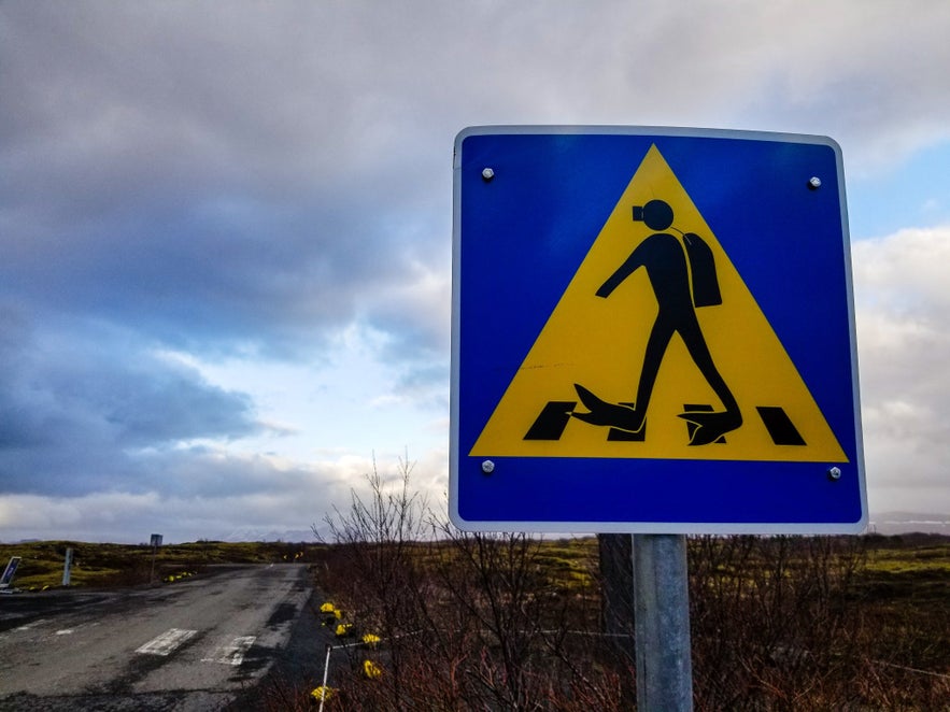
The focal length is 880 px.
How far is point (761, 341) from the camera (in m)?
1.420
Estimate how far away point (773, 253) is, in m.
1.465
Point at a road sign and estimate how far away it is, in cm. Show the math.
Position in the image: (653, 333)
Edge pixels: (459, 133), (844, 530)
Size in pixels = √((844 - 459)² + (530 - 133)²) = 553 px
Actual size ≈ 88.5 cm
Depth = focal length × actual size / size in pixels = 880 × 88.5 / 553 = 140.8 cm
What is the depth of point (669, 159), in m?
1.485
